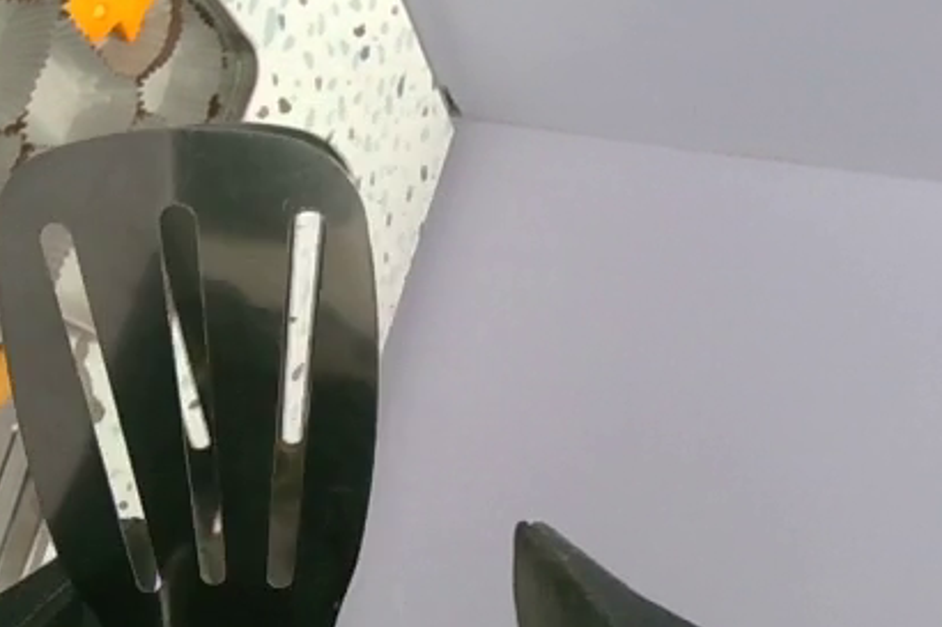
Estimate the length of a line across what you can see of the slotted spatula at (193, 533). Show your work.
Physical size ≈ 3.4 cm
Edges: (57, 544), (363, 520)
Size in pixels = sqrt((363 - 57)^2 + (544 - 520)^2) = 307 px
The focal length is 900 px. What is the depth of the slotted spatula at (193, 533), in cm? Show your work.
Distance from the camera = focal length * physical size / size in pixels = 900 * 3.4 / 307 = 10.0 cm
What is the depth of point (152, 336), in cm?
8.9
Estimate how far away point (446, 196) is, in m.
0.997
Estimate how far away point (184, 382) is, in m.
0.090
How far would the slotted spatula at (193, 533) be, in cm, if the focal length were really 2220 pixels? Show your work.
Distance from the camera = focal length * physical size / size in pixels = 2220 * 3.4 / 307 = 24.6 cm
